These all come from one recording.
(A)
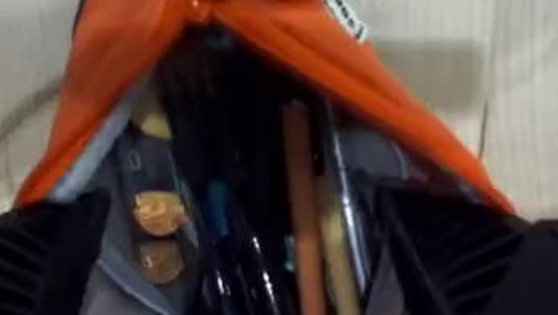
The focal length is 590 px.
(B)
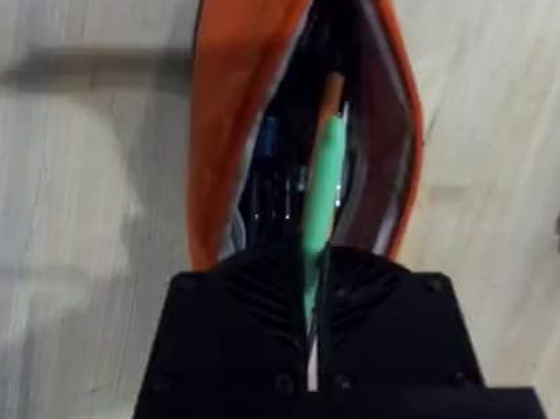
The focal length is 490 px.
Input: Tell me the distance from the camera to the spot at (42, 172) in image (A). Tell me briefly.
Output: Roughly 7.2 in.
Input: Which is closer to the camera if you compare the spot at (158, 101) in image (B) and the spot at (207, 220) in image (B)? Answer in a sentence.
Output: I'd say the spot at (207, 220) in image (B).
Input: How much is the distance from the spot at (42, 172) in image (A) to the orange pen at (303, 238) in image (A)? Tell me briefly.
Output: Estimated: 4.0 in.
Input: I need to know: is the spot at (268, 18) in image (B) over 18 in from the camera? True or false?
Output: false
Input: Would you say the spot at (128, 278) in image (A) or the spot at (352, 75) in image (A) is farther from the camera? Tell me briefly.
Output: The spot at (128, 278) in image (A), I'd say.
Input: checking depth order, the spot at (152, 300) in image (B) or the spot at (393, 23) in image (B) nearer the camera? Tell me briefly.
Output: The spot at (393, 23) in image (B), I think.
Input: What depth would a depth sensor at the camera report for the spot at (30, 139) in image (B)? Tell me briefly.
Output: Roughly 11.0 in.
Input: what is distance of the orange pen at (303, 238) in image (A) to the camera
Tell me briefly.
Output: Around 9.1 in.
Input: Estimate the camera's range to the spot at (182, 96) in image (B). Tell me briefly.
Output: Maybe 11.4 in.
